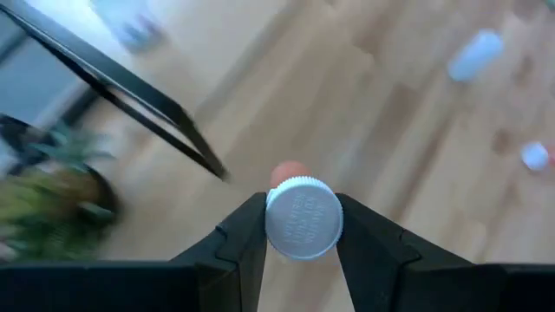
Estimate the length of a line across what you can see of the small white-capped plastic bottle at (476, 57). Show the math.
Actual span ~ 3.3 cm
Edges: (466, 47), (485, 66)
Span in the image = sqrt((485 - 466)**2 + (66 - 47)**2) = 27 px
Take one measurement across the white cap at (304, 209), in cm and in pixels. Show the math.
Actual span ~ 2.7 cm
Edges: (304, 177), (304, 259)
Span in the image = 259 - 177 = 82 px
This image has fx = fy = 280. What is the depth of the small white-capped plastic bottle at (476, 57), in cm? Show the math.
Depth = focal length * actual span / span in the image = 280 * 3.3 / 27 = 34.2 cm
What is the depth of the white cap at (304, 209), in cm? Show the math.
Depth = focal length * actual span / span in the image = 280 * 2.7 / 82 = 9.2 cm
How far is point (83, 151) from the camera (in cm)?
27.1
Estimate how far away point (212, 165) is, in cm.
28.6
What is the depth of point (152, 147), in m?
0.356
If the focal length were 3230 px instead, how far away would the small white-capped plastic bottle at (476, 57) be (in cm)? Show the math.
Depth = focal length * actual span / span in the image = 3230 * 3.3 / 27 = 394.8 cm
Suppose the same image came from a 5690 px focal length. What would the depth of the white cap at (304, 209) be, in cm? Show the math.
Depth = focal length * actual span / span in the image = 5690 * 2.7 / 82 = 187.4 cm
